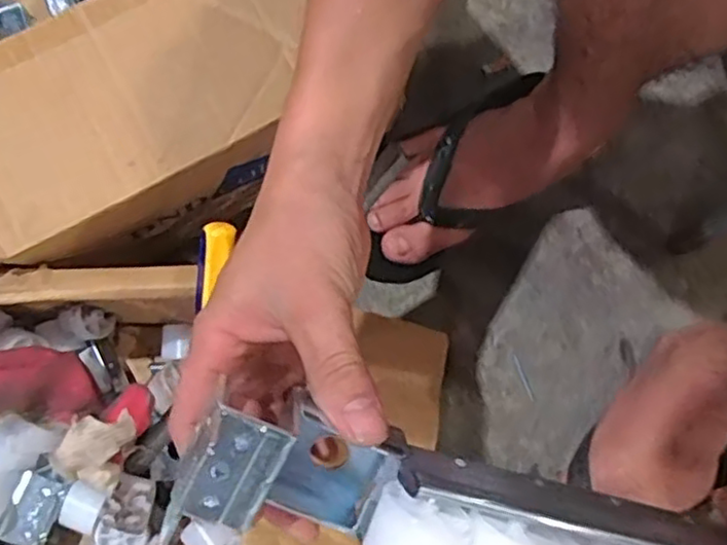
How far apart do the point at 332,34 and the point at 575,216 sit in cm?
37.4

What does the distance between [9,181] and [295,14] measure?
0.214 m

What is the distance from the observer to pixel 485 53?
64.5 cm

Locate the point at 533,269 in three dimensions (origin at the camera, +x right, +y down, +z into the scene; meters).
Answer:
(0.134, -0.004, 0.596)

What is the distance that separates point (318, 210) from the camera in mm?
289

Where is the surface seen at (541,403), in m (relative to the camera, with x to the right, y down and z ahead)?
(0.132, 0.099, 0.566)

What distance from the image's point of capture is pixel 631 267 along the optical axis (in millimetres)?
613

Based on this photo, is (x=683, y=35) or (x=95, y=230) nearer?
(x=683, y=35)

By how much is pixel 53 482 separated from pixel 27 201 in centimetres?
19.2

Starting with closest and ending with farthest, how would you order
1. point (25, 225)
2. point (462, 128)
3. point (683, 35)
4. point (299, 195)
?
1. point (299, 195)
2. point (683, 35)
3. point (25, 225)
4. point (462, 128)

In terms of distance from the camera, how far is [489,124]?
1.874 ft

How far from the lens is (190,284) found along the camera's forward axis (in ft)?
1.381

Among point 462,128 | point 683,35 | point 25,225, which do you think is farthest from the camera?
point 462,128

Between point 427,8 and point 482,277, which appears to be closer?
point 427,8

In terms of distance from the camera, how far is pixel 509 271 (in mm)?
596

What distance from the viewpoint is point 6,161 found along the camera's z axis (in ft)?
1.306

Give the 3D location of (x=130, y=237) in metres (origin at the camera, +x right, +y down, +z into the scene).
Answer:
(-0.162, -0.025, 0.459)

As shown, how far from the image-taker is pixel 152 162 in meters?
0.416

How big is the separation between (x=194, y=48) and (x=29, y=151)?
0.413ft

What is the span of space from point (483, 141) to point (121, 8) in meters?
0.288

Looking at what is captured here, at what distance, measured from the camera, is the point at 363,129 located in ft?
1.003
